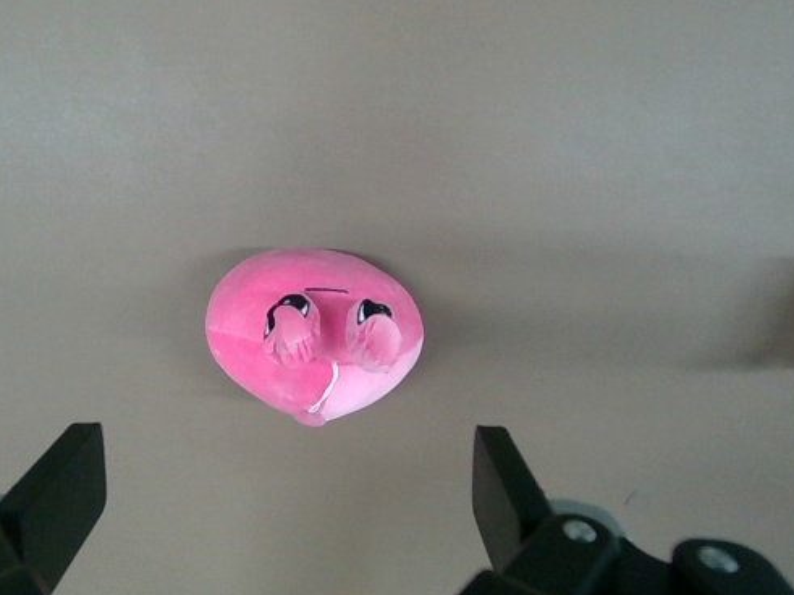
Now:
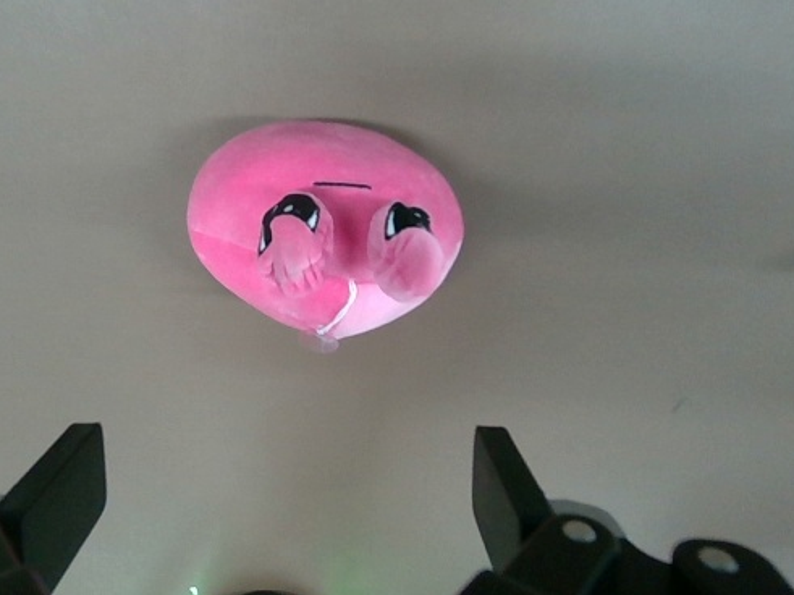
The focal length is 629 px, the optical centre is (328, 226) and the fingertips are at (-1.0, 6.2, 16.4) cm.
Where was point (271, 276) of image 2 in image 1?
[274, 353]
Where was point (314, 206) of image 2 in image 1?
[305, 301]
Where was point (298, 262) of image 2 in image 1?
[293, 338]
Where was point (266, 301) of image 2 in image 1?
[267, 386]
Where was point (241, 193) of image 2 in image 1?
[250, 298]
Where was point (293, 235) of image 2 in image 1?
[290, 319]
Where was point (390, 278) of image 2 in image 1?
[362, 353]
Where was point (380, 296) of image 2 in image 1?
[357, 374]
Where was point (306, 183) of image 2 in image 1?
[299, 288]
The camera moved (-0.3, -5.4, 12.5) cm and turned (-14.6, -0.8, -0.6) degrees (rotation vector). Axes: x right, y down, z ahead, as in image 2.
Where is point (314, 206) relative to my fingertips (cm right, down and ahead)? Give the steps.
Match in image 1: (305, 301)
Lens distortion: small
Corrected for the turn = (305, 301) rotated by (14.6, 0.8, 0.6) degrees = (314, 140)
Parallax in y = 140 - 206 = -66 px
Pixels from centre = 140 - 226 = -86 px
Depth = (focal length · move down - pixels from centre · move ahead) / parallax = (629 · (-5.4) - (-86) · 12.5) / (-66) = (-3396.6 - (-1075)) / (-66) = -2321.6 / (-66) = 35.2 cm
Right of the camera = (x - centre x) · depth / focal length = (314 - 328) · 35.2 / 629 = -0.8 cm
Down from the camera = (y - centre y) · depth / focal length = (206 - 226) · 35.2 / 629 = -1.1 cm
From the fingertips = (right, down, depth) - fingertips = (-0.8, -1.1, 35.2) - (-1.0, 6.2, 16.4) = (0.2, -7.3, 18.8) cm
If I closed now, would that point be between the fingertips? no
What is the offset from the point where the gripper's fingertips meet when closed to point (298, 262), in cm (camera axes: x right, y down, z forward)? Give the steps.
Match in image 1: (293, 338)
Lens distortion: small
Corrected for the turn = (293, 338) rotated by (14.6, 0.8, 0.6) degrees = (302, 176)
Parallax in y = 176 - 262 = -86 px
Pixels from centre = 176 - 226 = -50 px
Depth = (focal length · move down - pixels from centre · move ahead) / parallax = (629 · (-5.4) - (-50) · 12.5) / (-86) = (-3396.6 - (-625)) / (-86) = -2771.6 / (-86) = 32.2 cm
Right of the camera = (x - centre x) · depth / focal length = (298 - 328) · 32.2 / 629 = -1.5 cm
Down from the camera = (y - centre y) · depth / focal length = (262 - 226) · 32.2 / 629 = 1.8 cm
From the fingertips = (right, down, depth) - fingertips = (-1.5, 1.8, 32.2) - (-1.0, 6.2, 16.4) = (-0.5, -4.4, 15.8) cm
If I closed now, would that point be between the fingertips? no
